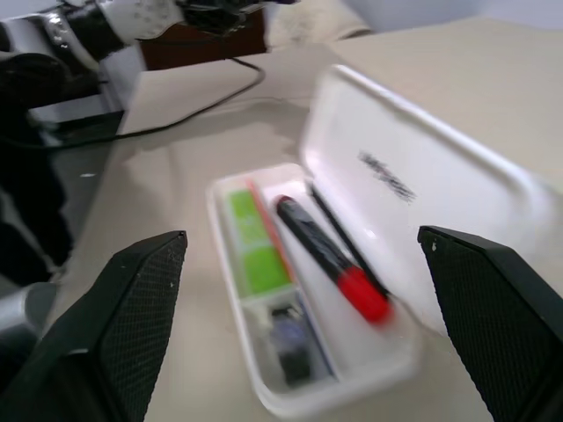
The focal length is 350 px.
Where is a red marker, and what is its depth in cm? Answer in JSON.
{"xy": [370, 302], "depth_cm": 18.9}
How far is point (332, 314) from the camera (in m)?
0.200
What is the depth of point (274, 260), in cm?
22.7
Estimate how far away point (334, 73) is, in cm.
25.3
